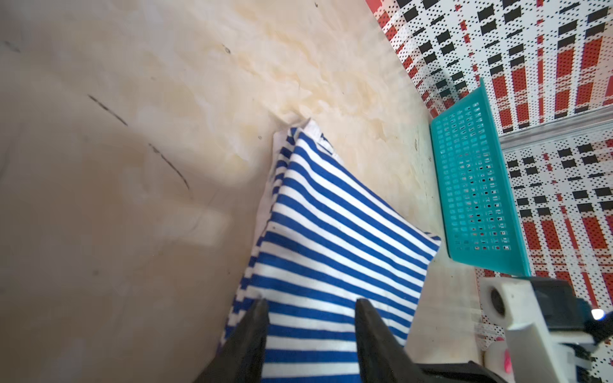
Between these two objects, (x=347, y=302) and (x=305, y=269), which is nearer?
(x=305, y=269)

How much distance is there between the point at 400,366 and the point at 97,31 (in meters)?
0.16

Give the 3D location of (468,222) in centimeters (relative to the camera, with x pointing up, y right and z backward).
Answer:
(-5.4, 28.2, -38.0)

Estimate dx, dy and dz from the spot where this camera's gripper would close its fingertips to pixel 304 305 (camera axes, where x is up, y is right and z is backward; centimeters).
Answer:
(-1.1, -0.2, -2.6)

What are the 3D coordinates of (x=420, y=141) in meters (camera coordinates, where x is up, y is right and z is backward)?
(0.085, 0.210, -0.402)

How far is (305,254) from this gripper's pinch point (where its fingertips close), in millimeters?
33

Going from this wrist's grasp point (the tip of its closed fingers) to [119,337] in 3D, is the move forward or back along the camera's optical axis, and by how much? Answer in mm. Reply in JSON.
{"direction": "back", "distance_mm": 20}

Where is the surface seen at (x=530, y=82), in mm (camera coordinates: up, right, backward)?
(230, 505, -488)

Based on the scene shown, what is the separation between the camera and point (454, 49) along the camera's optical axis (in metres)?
0.44

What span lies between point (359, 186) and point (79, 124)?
15.3 centimetres

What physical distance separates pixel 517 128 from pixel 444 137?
1.229 ft

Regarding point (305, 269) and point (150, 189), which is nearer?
point (150, 189)

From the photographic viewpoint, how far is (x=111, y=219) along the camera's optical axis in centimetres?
7.9

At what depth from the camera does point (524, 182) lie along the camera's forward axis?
24.08 inches

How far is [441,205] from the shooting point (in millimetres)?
427

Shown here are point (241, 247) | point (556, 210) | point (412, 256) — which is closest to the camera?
point (241, 247)

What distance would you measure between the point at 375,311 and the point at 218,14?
171mm

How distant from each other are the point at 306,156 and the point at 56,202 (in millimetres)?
106

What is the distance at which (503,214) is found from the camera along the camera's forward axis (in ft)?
1.12

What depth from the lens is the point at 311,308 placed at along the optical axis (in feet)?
0.41

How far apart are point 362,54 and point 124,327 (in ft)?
1.05

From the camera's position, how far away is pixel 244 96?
132 mm

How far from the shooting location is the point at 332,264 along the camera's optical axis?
14.1 cm

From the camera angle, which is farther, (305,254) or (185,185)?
(305,254)

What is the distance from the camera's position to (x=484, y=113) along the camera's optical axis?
1.261 feet

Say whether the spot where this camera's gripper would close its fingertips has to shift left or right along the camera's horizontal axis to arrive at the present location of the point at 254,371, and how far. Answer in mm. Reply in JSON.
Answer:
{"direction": "left", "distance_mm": 20}

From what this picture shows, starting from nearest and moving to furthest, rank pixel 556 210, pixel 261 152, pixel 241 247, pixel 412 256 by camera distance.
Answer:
pixel 241 247 < pixel 261 152 < pixel 412 256 < pixel 556 210
